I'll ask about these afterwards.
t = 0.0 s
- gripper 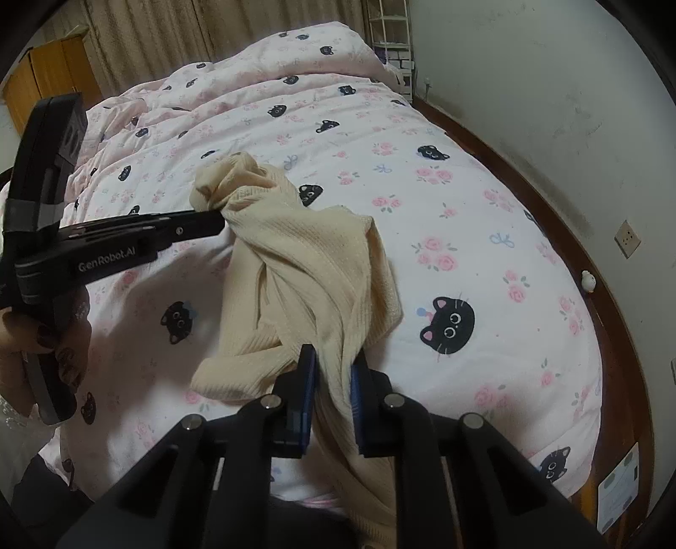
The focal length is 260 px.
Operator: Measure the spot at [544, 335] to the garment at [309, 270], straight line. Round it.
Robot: Around 6 inches.
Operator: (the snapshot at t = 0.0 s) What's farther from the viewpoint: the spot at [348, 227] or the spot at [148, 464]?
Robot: Looks like the spot at [348, 227].
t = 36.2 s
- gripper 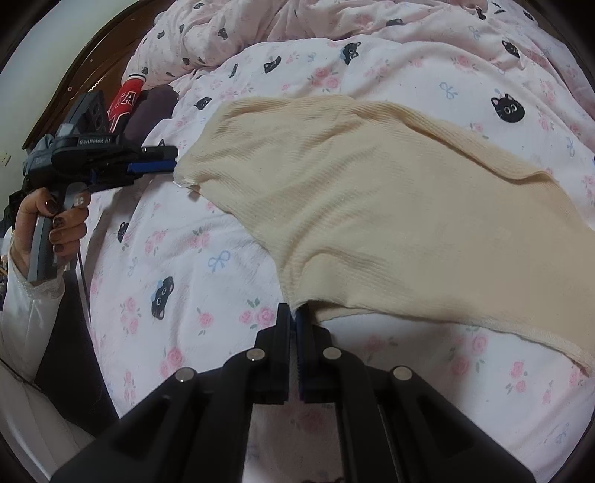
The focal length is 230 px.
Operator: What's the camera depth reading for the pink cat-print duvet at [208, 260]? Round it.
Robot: About 6 inches.
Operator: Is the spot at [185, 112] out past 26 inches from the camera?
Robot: no
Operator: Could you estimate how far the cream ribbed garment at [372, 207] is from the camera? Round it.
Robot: Its depth is about 5 inches.
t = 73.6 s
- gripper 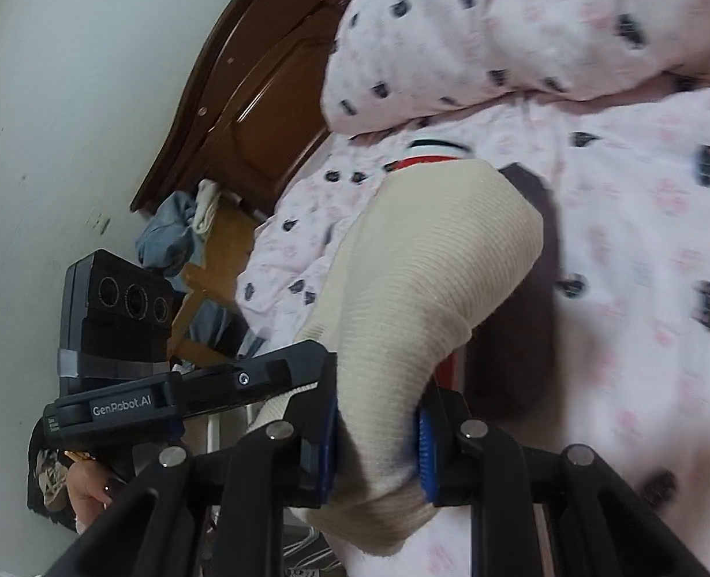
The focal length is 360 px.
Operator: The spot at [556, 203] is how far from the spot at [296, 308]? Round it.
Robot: Approximately 16 inches.
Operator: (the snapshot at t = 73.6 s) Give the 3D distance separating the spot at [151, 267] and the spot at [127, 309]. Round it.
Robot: Close to 34 inches.
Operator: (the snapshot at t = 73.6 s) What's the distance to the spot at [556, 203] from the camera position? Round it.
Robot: The spot at [556, 203] sits about 11 inches away.
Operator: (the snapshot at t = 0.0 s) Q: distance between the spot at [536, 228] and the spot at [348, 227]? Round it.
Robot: Roughly 7 inches.
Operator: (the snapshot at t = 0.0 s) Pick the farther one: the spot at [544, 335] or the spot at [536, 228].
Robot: The spot at [536, 228] is more distant.
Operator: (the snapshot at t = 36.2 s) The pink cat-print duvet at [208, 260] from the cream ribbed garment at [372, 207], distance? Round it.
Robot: Approximately 4 inches.
